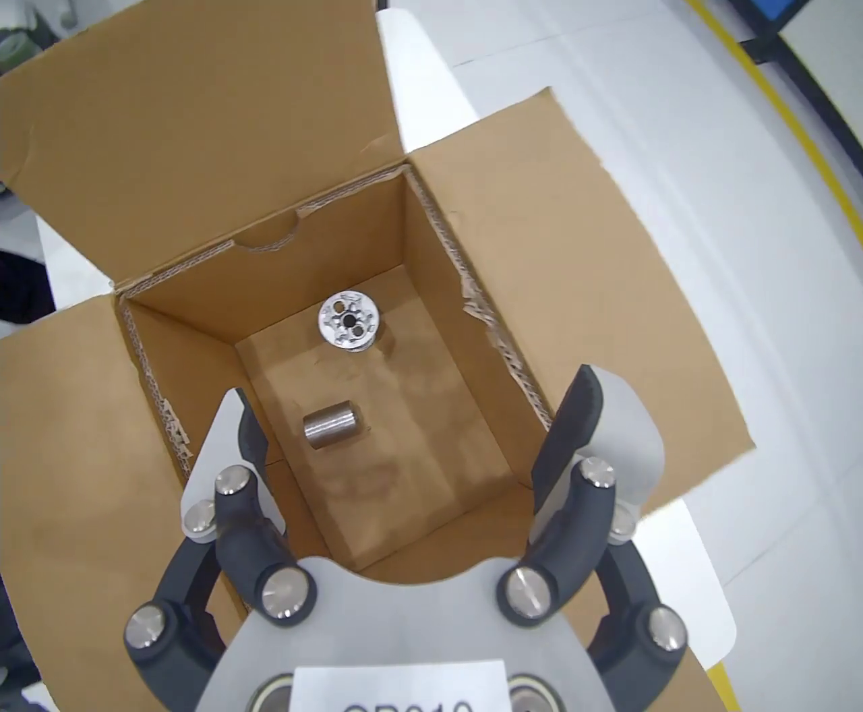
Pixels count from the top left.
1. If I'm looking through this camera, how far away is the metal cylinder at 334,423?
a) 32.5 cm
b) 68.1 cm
a
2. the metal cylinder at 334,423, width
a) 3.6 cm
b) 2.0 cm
a
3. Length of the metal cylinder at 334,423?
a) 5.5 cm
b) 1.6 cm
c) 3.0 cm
a
